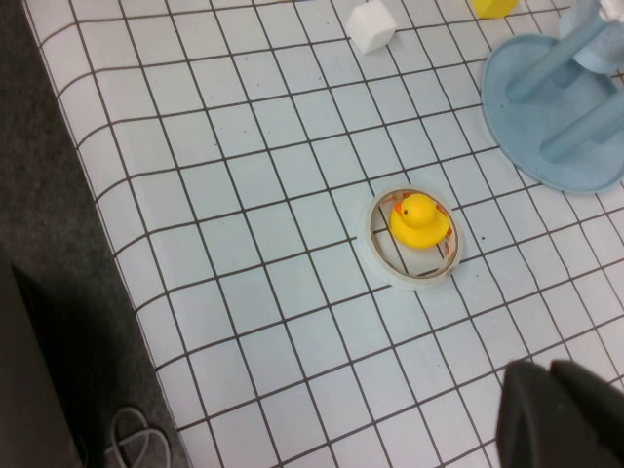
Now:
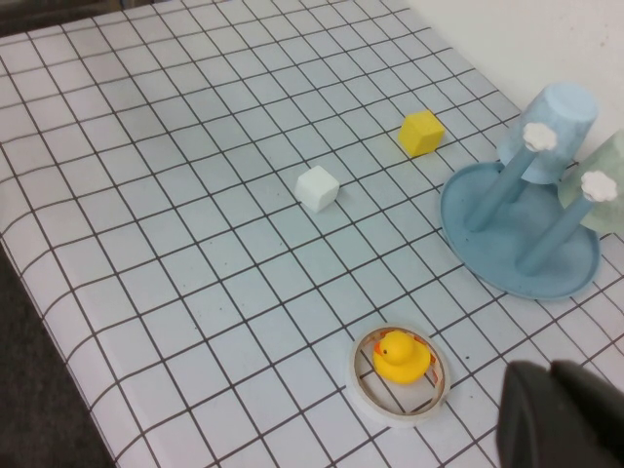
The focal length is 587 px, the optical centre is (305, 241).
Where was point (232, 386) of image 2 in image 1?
[243, 211]
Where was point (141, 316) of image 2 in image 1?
[162, 118]
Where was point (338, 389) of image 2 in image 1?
[349, 239]
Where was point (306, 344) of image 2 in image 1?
[325, 188]
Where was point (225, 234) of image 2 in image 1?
[263, 53]
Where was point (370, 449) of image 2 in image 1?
[367, 301]
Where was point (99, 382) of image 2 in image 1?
[109, 175]
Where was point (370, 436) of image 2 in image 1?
[370, 289]
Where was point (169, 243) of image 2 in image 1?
[202, 48]
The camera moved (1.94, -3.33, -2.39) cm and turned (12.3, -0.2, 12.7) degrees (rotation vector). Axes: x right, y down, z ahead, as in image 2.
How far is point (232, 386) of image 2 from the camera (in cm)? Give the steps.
Match in image 1: (243, 211)
Lens distortion: small
Corrected for the turn = (243, 211) rotated by (-12.3, 0.2, -12.7) degrees = (253, 351)
Parallax in y = 351 - 386 = -35 px
Pixels from centre = 351 - 241 = 110 px
Depth = (focal length × move down - pixels from centre × move ahead) / parallax = (587 × (-3.33) - 110 × (-2.39)) / (-35) = (-1954.71 - (-262.9)) / (-35) = -1691.81 / (-35) = 48.3 cm
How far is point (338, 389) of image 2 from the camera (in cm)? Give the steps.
Match in image 1: (349, 239)
Lens distortion: small
Corrected for the turn = (349, 239) rotated by (-12.3, 0.2, -12.7) degrees = (365, 356)
Parallax in y = 356 - 389 = -33 px
Pixels from centre = 356 - 241 = 115 px
Depth = (focal length × move down - pixels from centre × move ahead) / parallax = (587 × (-3.33) - 115 × (-2.39)) / (-33) = (-1954.71 - (-274.85)) / (-33) = -1679.86 / (-33) = 50.9 cm
